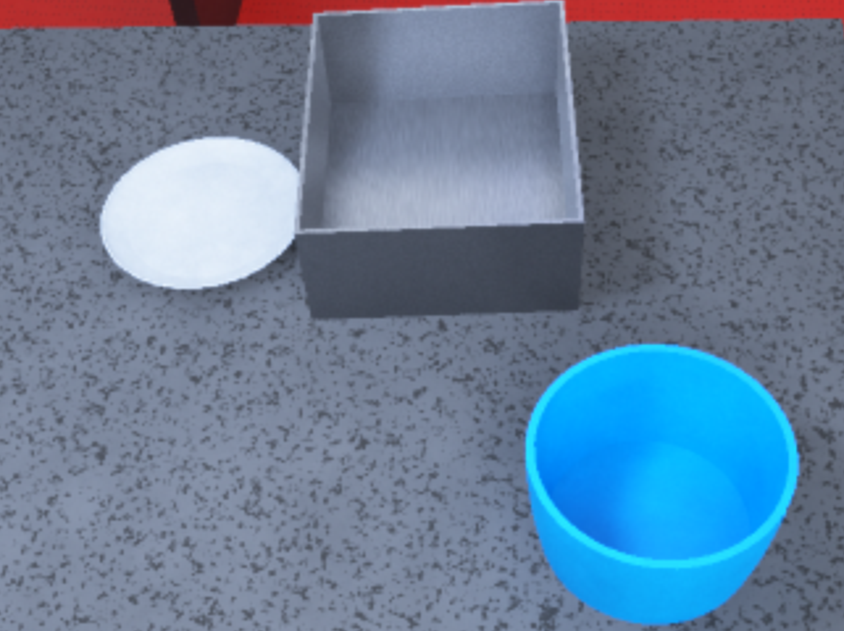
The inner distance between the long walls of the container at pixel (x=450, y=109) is 16.5cm.
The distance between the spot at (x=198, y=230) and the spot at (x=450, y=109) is 20.5cm.
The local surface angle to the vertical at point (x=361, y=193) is 90 degrees.
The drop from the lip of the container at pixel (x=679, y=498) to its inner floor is 7.6cm.
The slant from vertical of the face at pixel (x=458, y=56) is 0 degrees.
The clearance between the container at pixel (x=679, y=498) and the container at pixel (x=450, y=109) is 9.2cm.
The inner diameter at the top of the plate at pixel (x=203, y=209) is 13.9cm.
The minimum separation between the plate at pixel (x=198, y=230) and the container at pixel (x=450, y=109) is 0.7cm.
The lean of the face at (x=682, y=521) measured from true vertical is 90 degrees.
